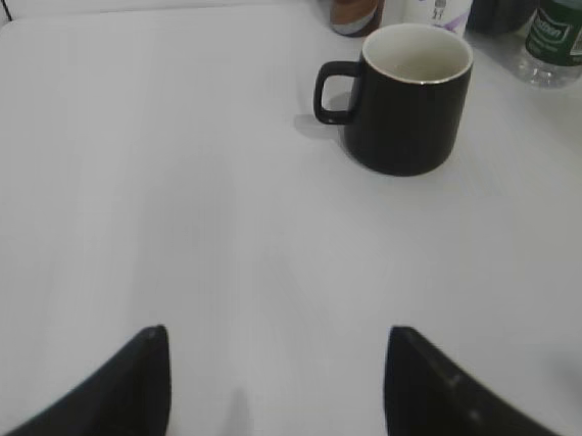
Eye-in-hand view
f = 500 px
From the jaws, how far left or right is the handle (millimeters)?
61 right
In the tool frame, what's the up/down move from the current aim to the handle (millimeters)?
48 up
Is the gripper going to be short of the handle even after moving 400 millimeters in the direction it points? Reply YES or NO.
NO
